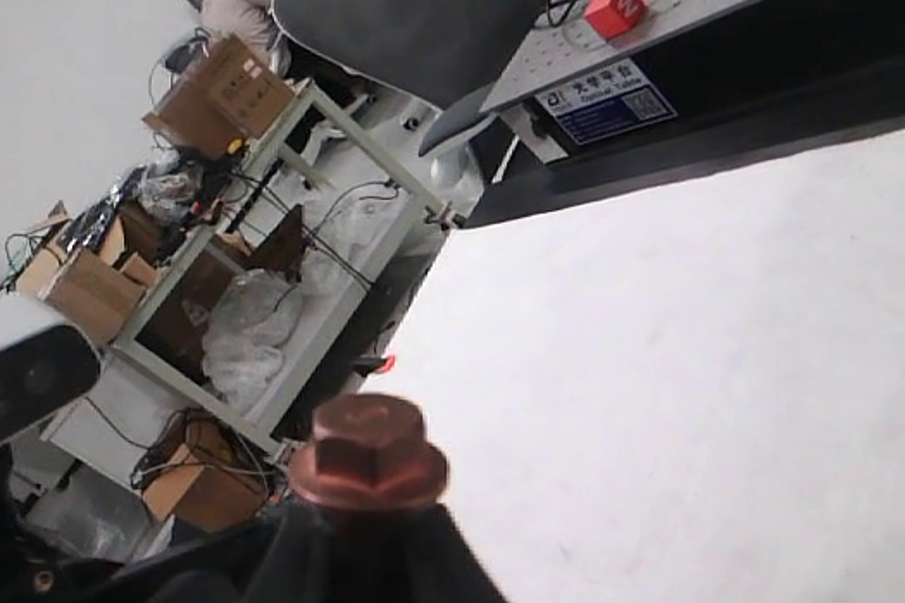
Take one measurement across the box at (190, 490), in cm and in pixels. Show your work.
Real span ≈ 28.1 cm
Edge pixels: (155, 516), (233, 459)
Apparent span = √((233 − 155)² + (516 − 459)²) = 97 px
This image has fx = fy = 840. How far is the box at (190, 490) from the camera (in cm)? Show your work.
Distance from the camera = focal length × real span ÷ apparent span = 840 × 28.1 ÷ 97 = 243.3 cm
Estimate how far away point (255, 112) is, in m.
2.528
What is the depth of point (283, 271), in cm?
309.7
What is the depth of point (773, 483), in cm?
38.9
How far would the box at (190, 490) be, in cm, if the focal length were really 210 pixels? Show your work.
Distance from the camera = focal length × real span ÷ apparent span = 210 × 28.1 ÷ 97 = 60.8 cm
